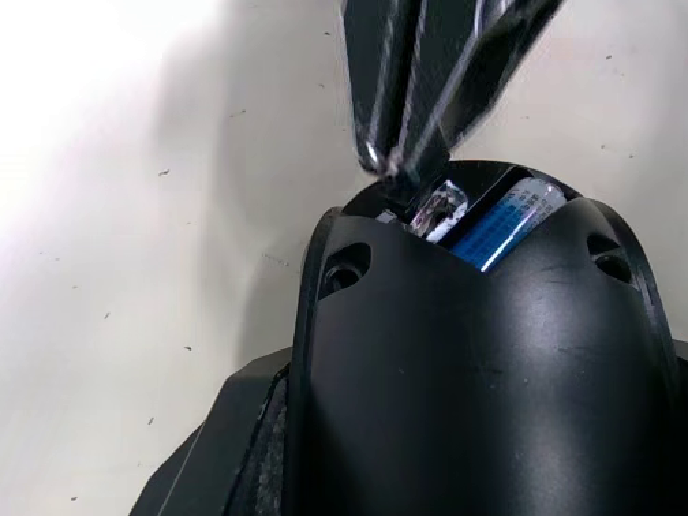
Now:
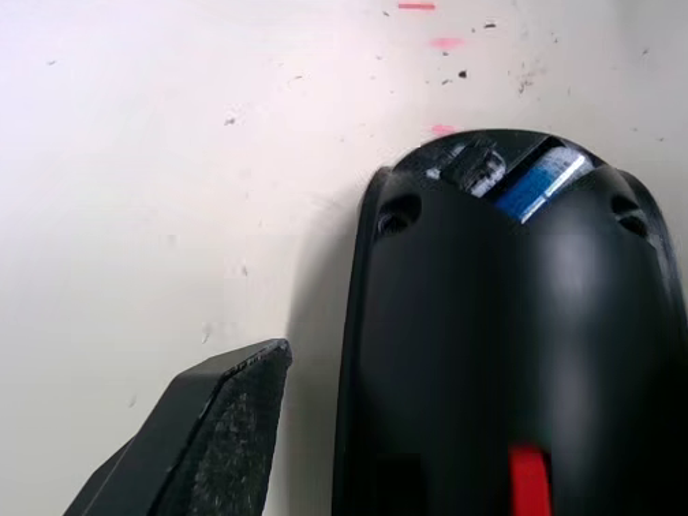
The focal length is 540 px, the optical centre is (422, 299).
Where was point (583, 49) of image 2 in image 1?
[544, 58]
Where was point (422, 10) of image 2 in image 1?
hidden
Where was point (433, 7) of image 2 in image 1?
hidden
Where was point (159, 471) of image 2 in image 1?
on the gripper
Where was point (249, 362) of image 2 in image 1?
on the gripper
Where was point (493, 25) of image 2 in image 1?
hidden
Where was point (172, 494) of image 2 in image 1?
on the gripper
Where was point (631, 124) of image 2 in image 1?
[600, 141]
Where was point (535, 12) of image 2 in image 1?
hidden
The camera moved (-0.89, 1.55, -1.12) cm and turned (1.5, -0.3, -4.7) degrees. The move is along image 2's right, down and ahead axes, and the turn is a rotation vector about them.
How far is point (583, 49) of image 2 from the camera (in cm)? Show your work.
In image 1: (544, 58)
Lens distortion: small
Corrected for the turn = (544, 58) rotated by (-1.5, 0.3, 4.7) degrees = (564, 85)
Disparity in y = 85 - 49 = 36 px
Pixels from centre = 85 - 299 = -214 px
Depth = (focal length · move down - pixels from centre · move ahead) / disparity = (540 · 1.55 - (-214) · (-1.12)) / 36 = (837 - 239.68) / 36 = 597.32 / 36 = 16.6 cm
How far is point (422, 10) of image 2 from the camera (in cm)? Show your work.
In image 1: hidden, so can't triangulate
Depth by eye ≈ 17.5 cm
